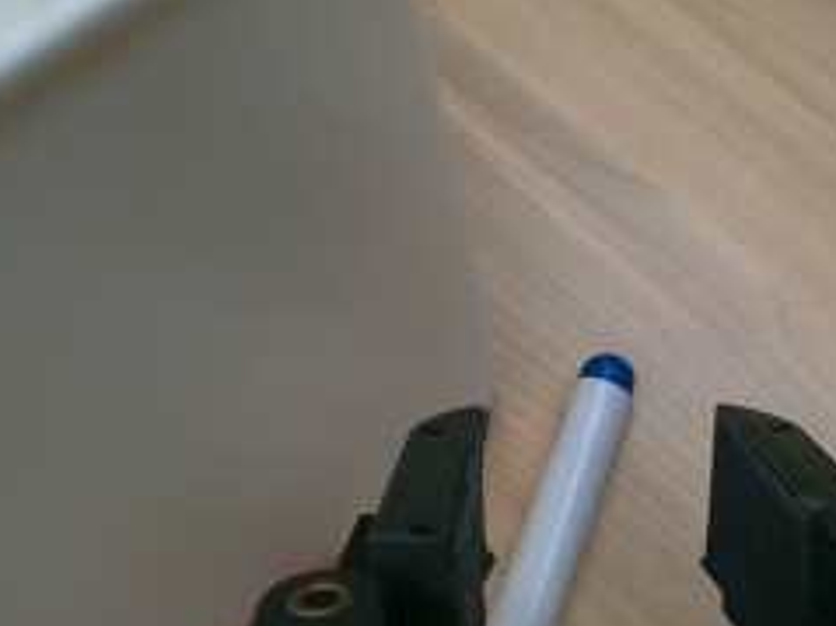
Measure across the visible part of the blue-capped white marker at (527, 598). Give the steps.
Real span ≈ 1.4 cm
Endpoints: (500, 588), (559, 610)
Apparent span = √((559 - 500)² + (610 - 588)²) = 63 px
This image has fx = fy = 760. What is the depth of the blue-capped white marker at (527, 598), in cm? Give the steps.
Depth = focal length · real span / apparent span = 760 · 1.4 / 63 = 16.9 cm
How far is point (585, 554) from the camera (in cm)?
18.6
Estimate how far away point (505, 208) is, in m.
0.225
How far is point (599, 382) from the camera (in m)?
0.187
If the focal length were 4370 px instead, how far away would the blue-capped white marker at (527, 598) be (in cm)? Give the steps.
Depth = focal length · real span / apparent span = 4370 · 1.4 / 63 = 97.1 cm
